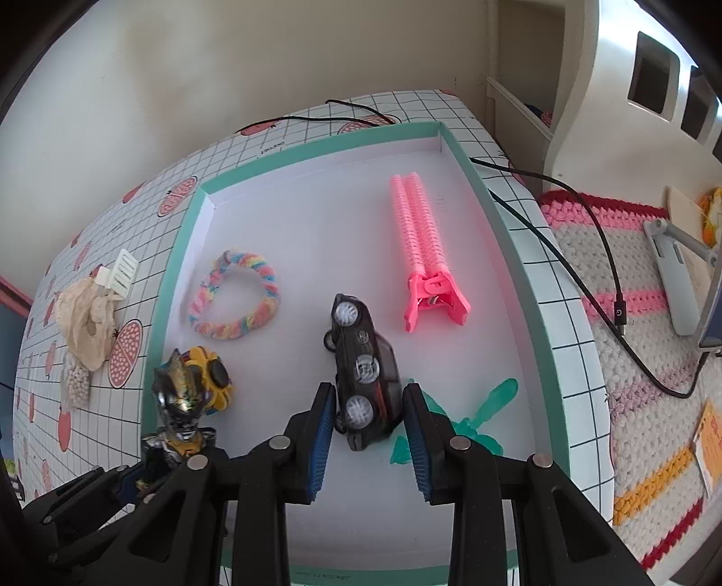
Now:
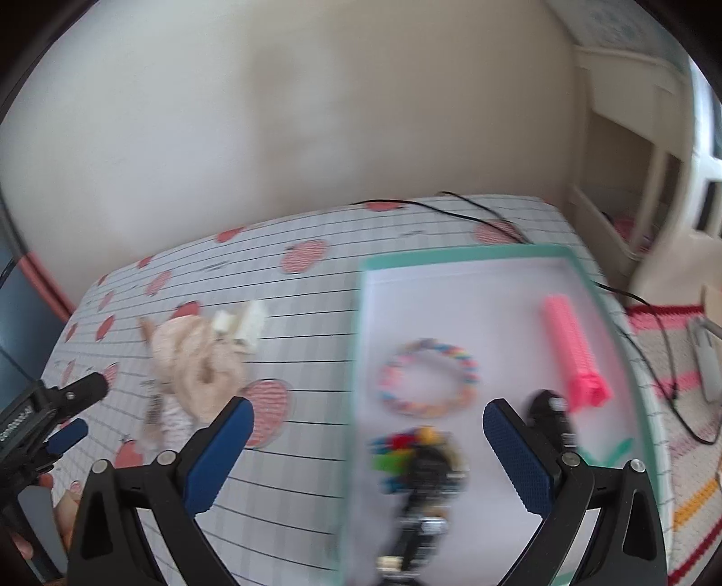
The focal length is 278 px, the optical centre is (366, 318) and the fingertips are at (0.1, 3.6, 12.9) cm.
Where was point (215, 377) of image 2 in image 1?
[96, 328]
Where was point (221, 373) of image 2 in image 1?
[98, 323]
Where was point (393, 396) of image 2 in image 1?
[195, 319]
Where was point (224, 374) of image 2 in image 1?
[99, 324]
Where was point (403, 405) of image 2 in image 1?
[201, 328]
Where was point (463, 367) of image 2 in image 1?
[261, 277]
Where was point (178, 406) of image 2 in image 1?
[74, 361]
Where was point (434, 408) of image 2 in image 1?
[225, 328]
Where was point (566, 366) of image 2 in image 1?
[405, 266]
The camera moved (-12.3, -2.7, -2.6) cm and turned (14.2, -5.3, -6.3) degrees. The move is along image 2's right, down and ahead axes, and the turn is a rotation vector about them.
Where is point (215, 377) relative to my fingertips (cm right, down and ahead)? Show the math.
Same point in image 1: (96, 328)
Lens distortion: too large to triangulate
Depth ~ 23.1 cm
Right of the camera ~ -14.3 cm
Down from the camera ~ 5.6 cm
Offset = (right, down, depth) - fingertips = (-14.3, 5.6, 23.1) - (0.1, 3.6, 12.9) = (-14.4, 2.0, 10.2) cm
Would the fingertips close on that exact spot? no
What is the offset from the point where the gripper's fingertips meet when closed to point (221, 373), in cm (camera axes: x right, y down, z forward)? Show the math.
Same point in image 1: (98, 323)
Lens distortion: too large to triangulate
Depth ~ 23.0 cm
Right of the camera ~ -13.5 cm
Down from the camera ~ 5.1 cm
Offset = (right, down, depth) - fingertips = (-13.5, 5.1, 23.0) - (0.1, 3.6, 12.9) = (-13.6, 1.5, 10.1) cm
Would the fingertips close on that exact spot? no
